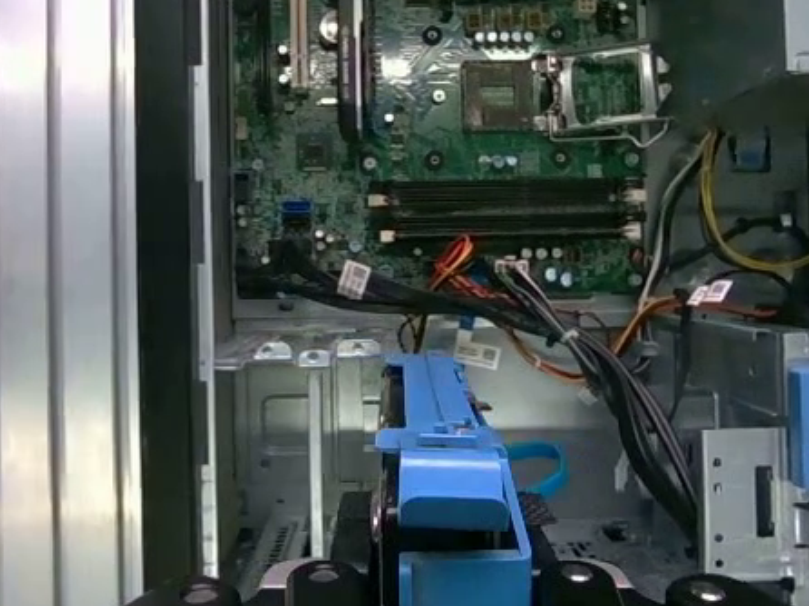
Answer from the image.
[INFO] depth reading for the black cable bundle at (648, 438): 329 millimeters.
